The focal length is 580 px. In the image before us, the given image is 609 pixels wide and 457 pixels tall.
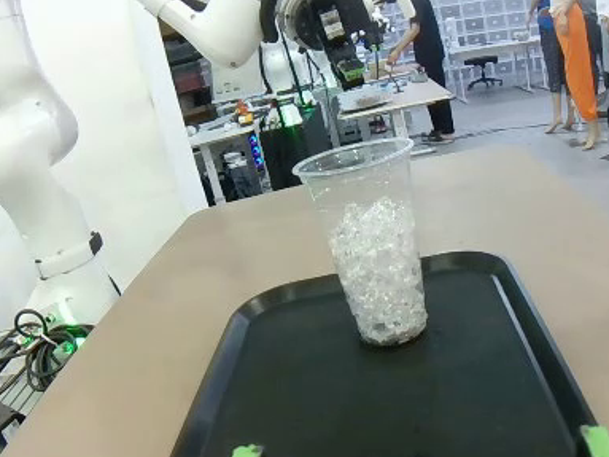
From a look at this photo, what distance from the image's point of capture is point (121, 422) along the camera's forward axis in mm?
427

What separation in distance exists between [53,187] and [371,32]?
522mm

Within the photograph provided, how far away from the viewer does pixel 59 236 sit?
2.797ft

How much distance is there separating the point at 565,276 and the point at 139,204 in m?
1.733

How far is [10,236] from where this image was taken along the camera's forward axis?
2157 mm

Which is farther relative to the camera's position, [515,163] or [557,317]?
[515,163]

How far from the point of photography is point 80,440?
1.368ft

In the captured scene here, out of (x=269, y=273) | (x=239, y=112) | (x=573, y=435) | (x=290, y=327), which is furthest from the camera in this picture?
(x=239, y=112)

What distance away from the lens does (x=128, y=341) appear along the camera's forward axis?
577 mm

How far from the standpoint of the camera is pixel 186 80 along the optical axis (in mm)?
4565

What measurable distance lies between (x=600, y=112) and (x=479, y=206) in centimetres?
423.4

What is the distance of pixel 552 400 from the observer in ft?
1.015

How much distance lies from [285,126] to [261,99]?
2.417 feet

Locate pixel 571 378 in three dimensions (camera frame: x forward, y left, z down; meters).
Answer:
(0.308, -0.156, 0.087)

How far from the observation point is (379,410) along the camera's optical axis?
0.356 m

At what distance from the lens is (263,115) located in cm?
324.7

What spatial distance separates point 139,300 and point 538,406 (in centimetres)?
50.9

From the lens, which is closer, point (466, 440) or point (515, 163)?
point (466, 440)

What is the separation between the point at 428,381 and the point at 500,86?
5.807 meters

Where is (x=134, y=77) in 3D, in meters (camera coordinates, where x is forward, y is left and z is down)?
(1.849, 0.573, -0.506)

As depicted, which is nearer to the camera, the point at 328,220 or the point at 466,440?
the point at 466,440

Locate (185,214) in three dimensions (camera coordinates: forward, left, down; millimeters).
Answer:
(2006, 419, -53)

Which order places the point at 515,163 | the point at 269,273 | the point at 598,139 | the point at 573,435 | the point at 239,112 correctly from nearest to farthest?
1. the point at 573,435
2. the point at 269,273
3. the point at 515,163
4. the point at 239,112
5. the point at 598,139
